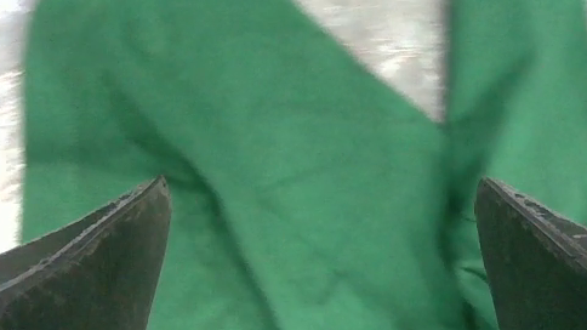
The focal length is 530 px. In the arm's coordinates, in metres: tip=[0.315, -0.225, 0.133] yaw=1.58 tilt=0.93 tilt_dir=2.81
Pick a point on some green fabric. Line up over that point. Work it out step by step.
Green fabric: pixel (323, 319)
Spot straight below the gripper: (230, 161)
Error right in the image ≈ 0.041 m
Error up in the image ≈ -0.078 m
Image right, in the arm's axes = (cos(yaw), sin(yaw)) = (cos(1.58), sin(1.58)) = (-0.009, 1.000)
Image up, in the arm's axes = (-sin(yaw), cos(yaw)) = (-1.000, -0.009)
Move = error right × image right + error up × image up = 0.041 × (-0.009, 1.000) + (-0.078) × (-1.000, -0.009) = (0.078, 0.042) m
Goal = tip + move = (0.315, -0.225) + (0.078, 0.042) = (0.393, -0.183) m
Distance to move = √(0.078² + 0.042²) = 0.089 m
Lined up before moving (within 0.02 m)? 0.089 ≥ 0.02, so no
